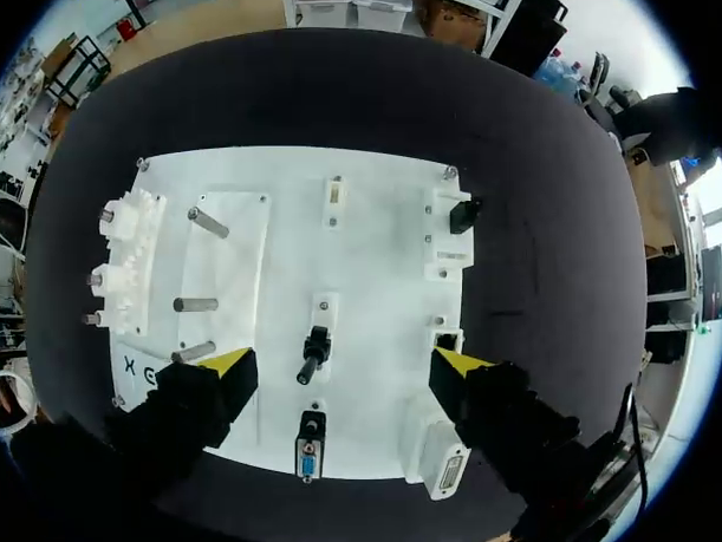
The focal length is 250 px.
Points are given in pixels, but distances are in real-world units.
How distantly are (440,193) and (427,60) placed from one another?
0.20 m

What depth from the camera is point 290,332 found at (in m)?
0.15

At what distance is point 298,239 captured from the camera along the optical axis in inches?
6.39

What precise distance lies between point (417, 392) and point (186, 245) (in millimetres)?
200

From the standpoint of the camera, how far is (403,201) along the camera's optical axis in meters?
0.17

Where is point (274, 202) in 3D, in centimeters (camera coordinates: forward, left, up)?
(16.4, 6.0, 4.8)

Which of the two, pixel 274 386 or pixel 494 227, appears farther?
pixel 494 227

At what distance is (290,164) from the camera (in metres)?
0.17

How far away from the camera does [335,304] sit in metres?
0.16

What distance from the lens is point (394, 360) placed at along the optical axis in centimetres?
15.9

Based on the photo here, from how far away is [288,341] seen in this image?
0.507ft

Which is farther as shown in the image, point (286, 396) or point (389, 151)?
point (389, 151)

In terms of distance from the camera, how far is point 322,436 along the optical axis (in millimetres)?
116

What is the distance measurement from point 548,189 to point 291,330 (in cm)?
27.4

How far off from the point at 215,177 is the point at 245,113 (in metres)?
0.07

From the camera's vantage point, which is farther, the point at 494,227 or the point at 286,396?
the point at 494,227

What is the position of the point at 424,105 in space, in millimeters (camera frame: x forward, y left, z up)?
(193, -62, 156)

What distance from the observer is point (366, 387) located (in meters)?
0.16

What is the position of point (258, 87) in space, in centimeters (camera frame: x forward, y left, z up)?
(18.3, 10.0, 18.1)

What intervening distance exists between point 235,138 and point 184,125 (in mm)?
74

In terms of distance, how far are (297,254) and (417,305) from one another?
0.09 m
